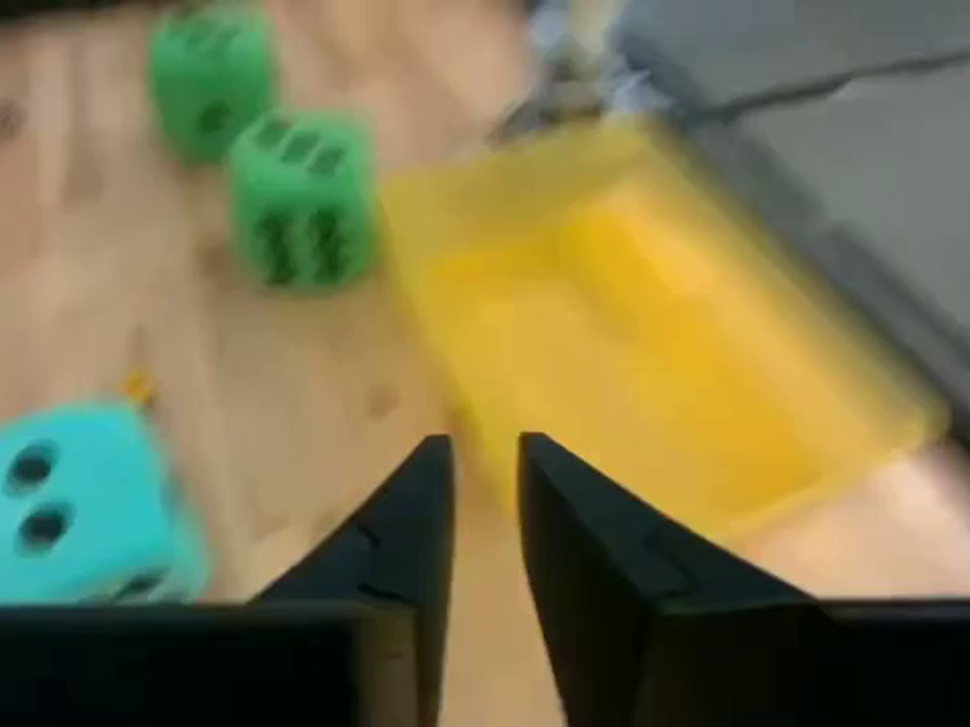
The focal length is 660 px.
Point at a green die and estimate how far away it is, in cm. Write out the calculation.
Pixel: (302, 182)
Edges: (302, 114), (302, 287)
Size in the image = 287 − 114 = 173 px
Actual size ≈ 10.3 cm
Depth = focal length × actual size / size in the image = 660 × 10.3 / 173 = 39.3 cm
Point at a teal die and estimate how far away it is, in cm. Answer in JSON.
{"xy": [63, 526], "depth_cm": 24.5}
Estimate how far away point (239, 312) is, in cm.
40.6
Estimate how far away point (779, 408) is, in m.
0.37
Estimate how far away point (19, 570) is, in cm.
23.3
